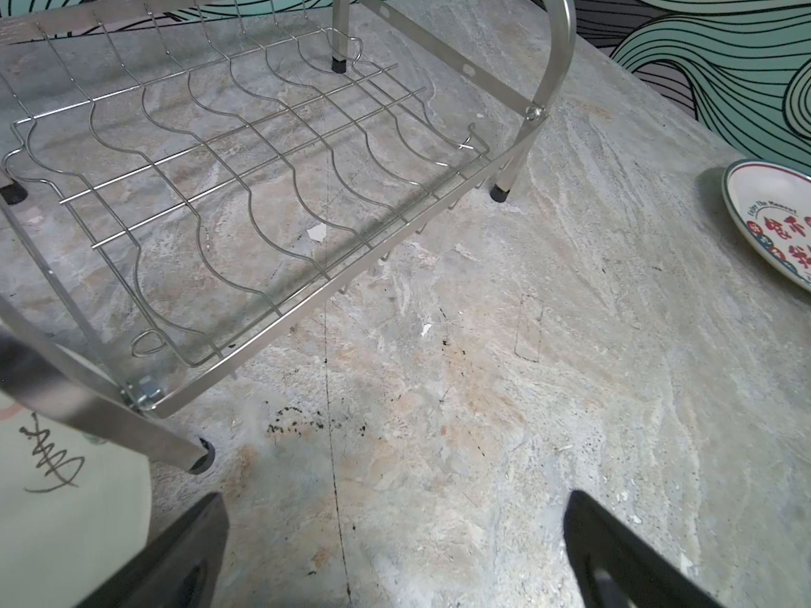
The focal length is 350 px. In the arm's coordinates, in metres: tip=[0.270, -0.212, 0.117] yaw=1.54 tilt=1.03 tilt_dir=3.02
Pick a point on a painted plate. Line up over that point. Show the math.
Painted plate: at (27, 498)
Where the gripper would land: (360, 524)
Offset right in the picture ≈ -0.155 m
Offset up in the picture ≈ 0.010 m
Picture right, in the arm's axes = (cos(yaw), sin(yaw)) = (cos(1.54), sin(1.54)) = (0.031, 1.000)
Picture up, in the arm's axes = (-sin(yaw), cos(yaw)) = (-1.000, 0.031)
Move = offset right × picture right + offset up × picture up = -0.155 × (0.031, 1.000) + 0.010 × (-1.000, 0.031) = (-0.015, -0.155) m
Goal = tip + move = (0.270, -0.212) + (-0.015, -0.155) = (0.255, -0.367) m
Length of the move = √((-0.015)² + (-0.155)²) = 0.156 m
Lined up to begin with (within 0.02 m)? 0.156 ≥ 0.02, so no
